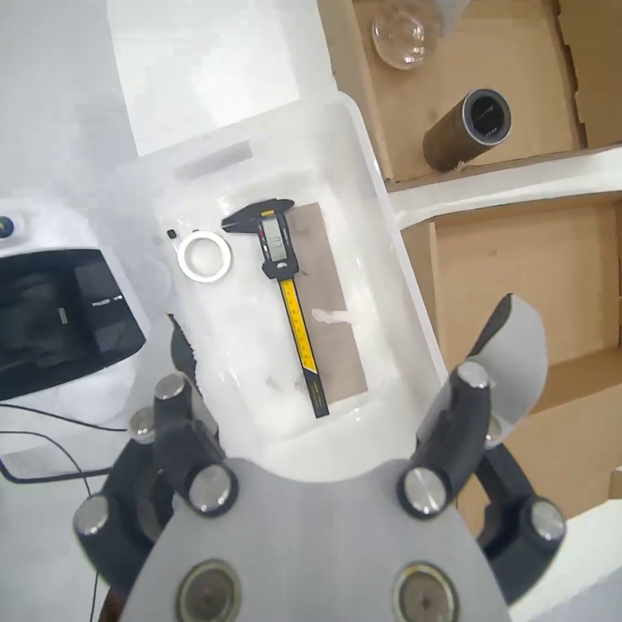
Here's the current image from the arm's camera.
From the camera, how far is the digital caliper? Measure in centimeters. No need to be exact. Approx. 29 centimeters
From the camera, how far is the dark metal cylinder? Measure in centimeters. No need to be exact. Approx. 23 centimeters
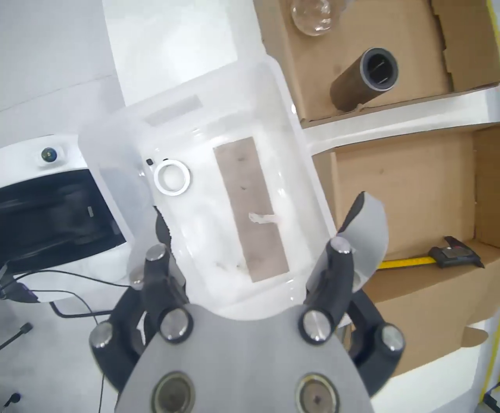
From the camera, how far is the small pale scrap? Measure in centimeters. No need to be exact. Approx. 28 centimeters
From the camera, how far is the brown strip? Measure in centimeters. No need to be exact. Approx. 28 centimeters
